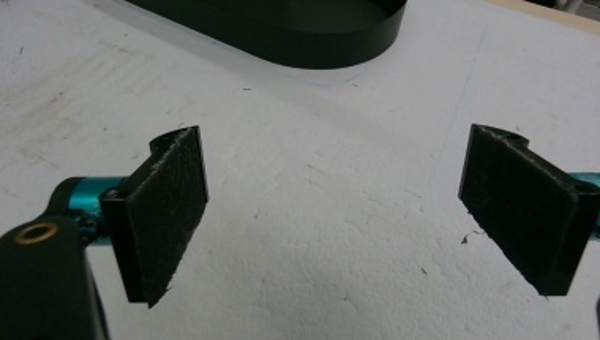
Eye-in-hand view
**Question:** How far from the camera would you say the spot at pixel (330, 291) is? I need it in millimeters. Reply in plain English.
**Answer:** 153 mm or so.

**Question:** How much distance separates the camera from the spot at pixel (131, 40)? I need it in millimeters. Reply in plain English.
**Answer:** Roughly 263 mm.

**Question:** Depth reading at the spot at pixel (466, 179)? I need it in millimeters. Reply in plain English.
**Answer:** Roughly 106 mm from the viewpoint.

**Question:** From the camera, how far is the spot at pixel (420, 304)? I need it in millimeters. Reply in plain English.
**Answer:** Close to 150 mm.

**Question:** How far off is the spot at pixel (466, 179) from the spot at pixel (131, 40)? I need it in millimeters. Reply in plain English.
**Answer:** Straight line: 261 mm.

